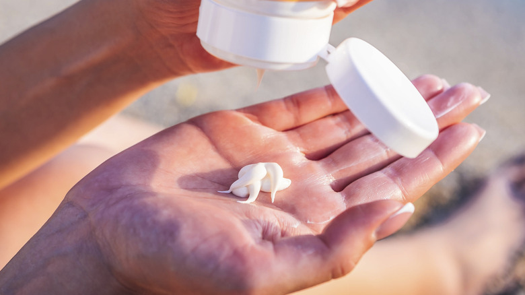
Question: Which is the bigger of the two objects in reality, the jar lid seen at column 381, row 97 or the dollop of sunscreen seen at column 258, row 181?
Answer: The jar lid.

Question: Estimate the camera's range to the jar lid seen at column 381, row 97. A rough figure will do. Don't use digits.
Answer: Two hundred forty millimetres.

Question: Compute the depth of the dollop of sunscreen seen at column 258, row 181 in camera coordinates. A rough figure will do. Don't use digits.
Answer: Two hundred fifty-six millimetres.

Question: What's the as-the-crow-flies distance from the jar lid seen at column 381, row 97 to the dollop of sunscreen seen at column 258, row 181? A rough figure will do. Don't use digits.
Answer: Fifty-three millimetres.

